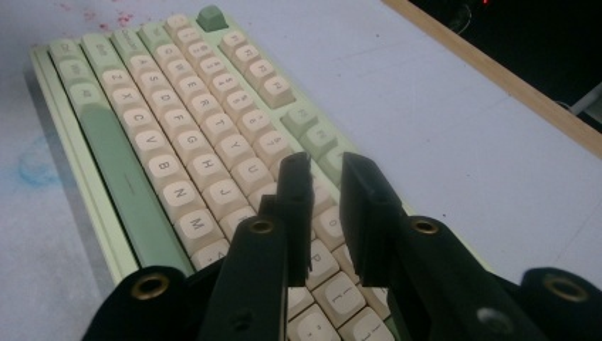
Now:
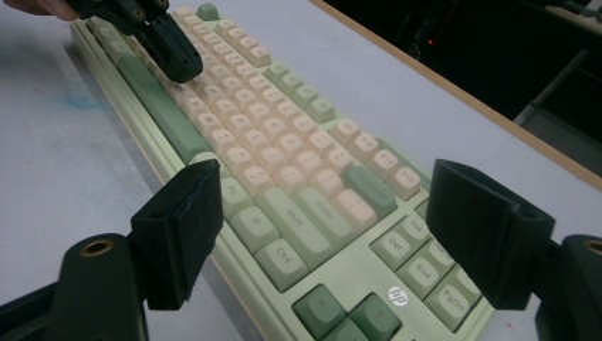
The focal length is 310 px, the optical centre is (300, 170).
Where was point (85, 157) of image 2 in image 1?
[29, 277]
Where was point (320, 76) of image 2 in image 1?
[358, 95]
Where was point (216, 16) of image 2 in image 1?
[222, 23]
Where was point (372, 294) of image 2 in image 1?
out of view
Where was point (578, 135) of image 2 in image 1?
out of view
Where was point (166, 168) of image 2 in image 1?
hidden
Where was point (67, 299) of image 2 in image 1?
on the gripper
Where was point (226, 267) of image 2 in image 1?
out of view
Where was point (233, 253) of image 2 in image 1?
out of view
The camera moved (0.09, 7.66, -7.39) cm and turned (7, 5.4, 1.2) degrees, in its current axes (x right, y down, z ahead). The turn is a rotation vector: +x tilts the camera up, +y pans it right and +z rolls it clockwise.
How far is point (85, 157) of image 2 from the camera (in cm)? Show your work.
Same point in image 1: (29, 277)
Lens distortion: small
With the camera's turn undone = (29, 277) rotated by (-7, -5.4, -1.2) degrees = (-42, 342)
Parallax in y = 342 − 157 = 185 px
Pixels from centre = 342 − 170 = 172 px
Depth = (focal length × move down − pixels from centre × move ahead) ÷ parallax = (310 × 7.66 − 172 × (-7.39)) ÷ 185 = (2374.6 − (-1271.08)) ÷ 185 = 3645.68 ÷ 185 = 19.7 cm
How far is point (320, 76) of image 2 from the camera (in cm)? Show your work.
Same point in image 1: (358, 95)
Lens distortion: small
With the camera's turn undone = (358, 95) rotated by (-7, -5.4, -1.2) degrees = (326, 134)
Parallax in y = 134 − 76 = 58 px
Pixels from centre = 134 − 170 = -36 px
Depth = (focal length × move down − pixels from centre × move ahead) ÷ parallax = (310 × 7.66 − (-36) × (-7.39)) ÷ 58 = (2374.6 − 266.04) ÷ 58 = 2108.56 ÷ 58 = 36.4 cm
